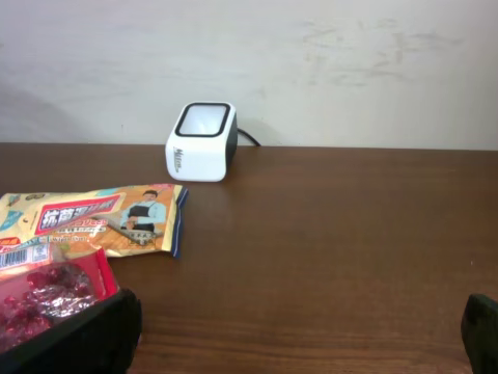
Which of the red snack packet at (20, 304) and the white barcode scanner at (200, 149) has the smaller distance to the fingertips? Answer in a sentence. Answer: Between the red snack packet at (20, 304) and the white barcode scanner at (200, 149), the end effector is closest to the red snack packet.
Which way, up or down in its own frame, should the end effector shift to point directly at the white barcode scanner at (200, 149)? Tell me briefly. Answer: Move the gripper down.
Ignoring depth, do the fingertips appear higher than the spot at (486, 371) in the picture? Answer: Yes.
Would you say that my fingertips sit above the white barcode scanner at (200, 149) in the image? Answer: No.
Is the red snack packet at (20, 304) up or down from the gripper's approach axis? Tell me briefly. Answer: Move down.
